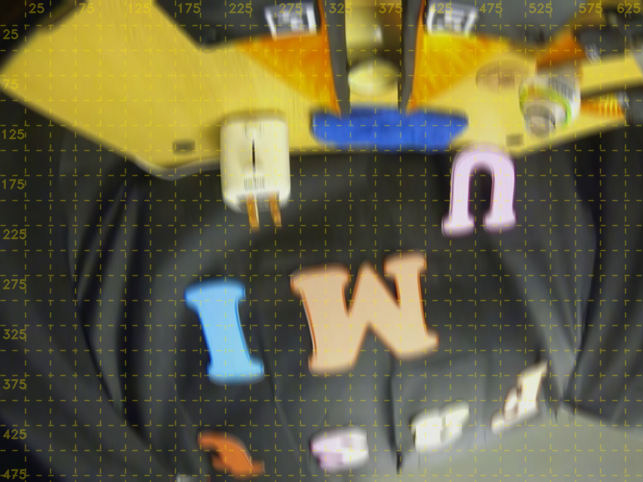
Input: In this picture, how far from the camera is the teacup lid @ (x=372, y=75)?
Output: 11.3 cm
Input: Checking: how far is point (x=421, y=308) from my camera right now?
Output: 79.3 cm
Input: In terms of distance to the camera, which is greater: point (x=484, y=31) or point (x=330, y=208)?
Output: point (x=330, y=208)
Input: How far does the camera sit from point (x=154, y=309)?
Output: 69.9 cm
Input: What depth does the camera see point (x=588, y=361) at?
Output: 82.5 cm
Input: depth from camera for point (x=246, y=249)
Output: 75.0 cm
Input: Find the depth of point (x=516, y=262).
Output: 83.5 cm
